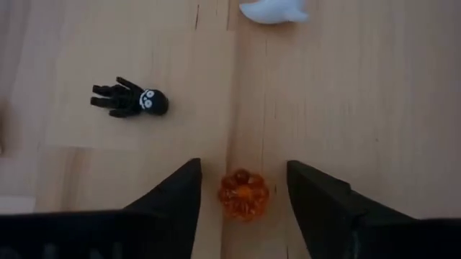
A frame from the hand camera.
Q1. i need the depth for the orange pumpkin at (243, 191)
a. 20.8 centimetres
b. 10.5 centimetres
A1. b

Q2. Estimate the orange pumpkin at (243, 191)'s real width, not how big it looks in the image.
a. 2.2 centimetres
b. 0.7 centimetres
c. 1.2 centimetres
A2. a

